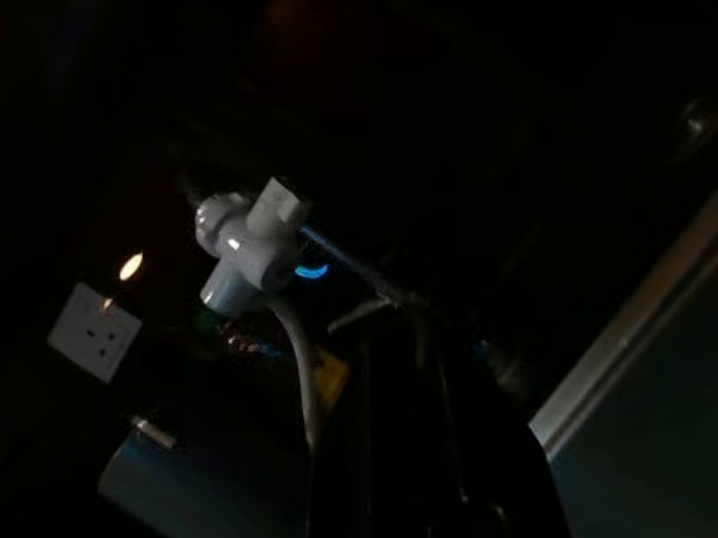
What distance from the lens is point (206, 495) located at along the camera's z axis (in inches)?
18.11

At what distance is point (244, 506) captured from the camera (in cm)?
46.2

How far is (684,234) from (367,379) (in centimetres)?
38.2

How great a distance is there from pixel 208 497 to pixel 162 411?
7.9 centimetres

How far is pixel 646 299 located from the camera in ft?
1.278

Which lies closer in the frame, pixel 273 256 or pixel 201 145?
pixel 273 256

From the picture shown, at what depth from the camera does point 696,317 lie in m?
0.370

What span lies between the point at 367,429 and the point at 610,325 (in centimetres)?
37.5

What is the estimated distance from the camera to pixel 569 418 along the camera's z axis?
0.402 metres

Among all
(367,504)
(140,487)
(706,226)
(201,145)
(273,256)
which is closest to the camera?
(367,504)

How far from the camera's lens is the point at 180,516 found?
461 mm

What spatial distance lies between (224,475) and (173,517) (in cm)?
5.2

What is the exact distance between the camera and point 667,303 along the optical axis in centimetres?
38.0

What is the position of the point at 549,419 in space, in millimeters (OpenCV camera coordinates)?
(139, 109, 411)

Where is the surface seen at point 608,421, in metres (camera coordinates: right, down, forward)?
(0.175, 0.107, 0.396)

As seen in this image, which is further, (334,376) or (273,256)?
(334,376)

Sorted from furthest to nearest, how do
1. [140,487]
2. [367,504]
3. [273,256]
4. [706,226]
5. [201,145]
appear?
[201,145], [140,487], [706,226], [273,256], [367,504]

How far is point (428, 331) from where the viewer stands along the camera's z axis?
0.088 metres

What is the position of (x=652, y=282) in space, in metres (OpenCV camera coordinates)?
(0.205, 0.009, 0.389)

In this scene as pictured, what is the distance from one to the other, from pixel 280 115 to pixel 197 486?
0.329 metres

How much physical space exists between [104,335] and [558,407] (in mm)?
440

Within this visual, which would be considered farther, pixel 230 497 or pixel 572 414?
pixel 230 497

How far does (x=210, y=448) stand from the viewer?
47.3 cm
